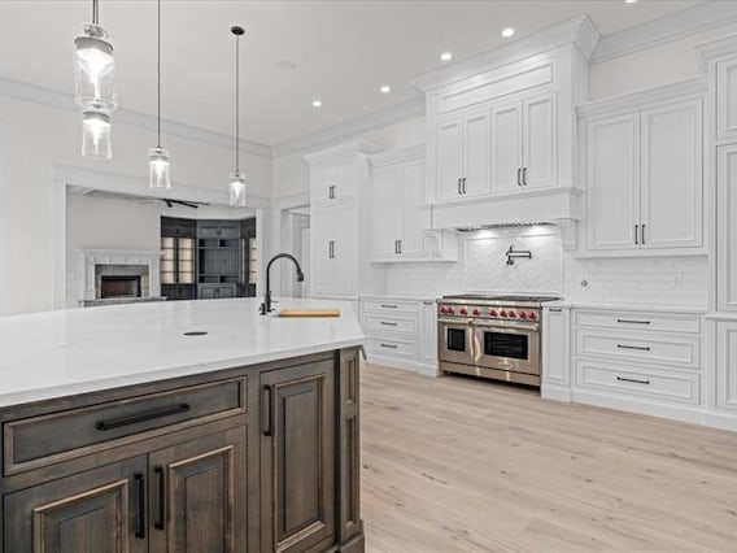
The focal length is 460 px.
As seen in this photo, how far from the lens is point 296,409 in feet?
5.21

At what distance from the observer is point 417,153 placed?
5.56 m

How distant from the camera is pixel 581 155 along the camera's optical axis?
14.1ft

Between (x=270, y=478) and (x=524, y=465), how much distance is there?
1.85m

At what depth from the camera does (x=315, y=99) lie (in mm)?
5828

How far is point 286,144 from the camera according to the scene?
760 centimetres

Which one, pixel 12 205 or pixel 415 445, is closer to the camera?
pixel 415 445

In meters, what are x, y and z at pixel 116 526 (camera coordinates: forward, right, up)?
(1.17, -0.65, -0.64)

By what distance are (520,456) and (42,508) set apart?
2.60m

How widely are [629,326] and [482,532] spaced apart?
2548mm

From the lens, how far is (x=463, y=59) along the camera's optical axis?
4758mm

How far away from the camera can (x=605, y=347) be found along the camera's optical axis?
13.0 ft

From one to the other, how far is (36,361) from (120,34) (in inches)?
159

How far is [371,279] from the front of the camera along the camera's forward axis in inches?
242

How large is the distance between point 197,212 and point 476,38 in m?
9.42

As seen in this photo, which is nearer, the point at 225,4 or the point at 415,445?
the point at 415,445

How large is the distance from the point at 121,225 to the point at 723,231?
10.3 meters

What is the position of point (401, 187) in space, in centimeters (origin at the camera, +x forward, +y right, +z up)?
(576, 41, 112)

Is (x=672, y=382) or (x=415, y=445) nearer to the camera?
(x=415, y=445)

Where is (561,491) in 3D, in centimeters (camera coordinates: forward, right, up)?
(243, 102, -113)

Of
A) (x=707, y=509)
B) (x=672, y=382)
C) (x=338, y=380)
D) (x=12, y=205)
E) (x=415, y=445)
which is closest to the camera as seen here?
(x=338, y=380)

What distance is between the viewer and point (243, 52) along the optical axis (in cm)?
453

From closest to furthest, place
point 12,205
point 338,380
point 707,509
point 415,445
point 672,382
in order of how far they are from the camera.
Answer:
point 338,380 → point 707,509 → point 415,445 → point 672,382 → point 12,205
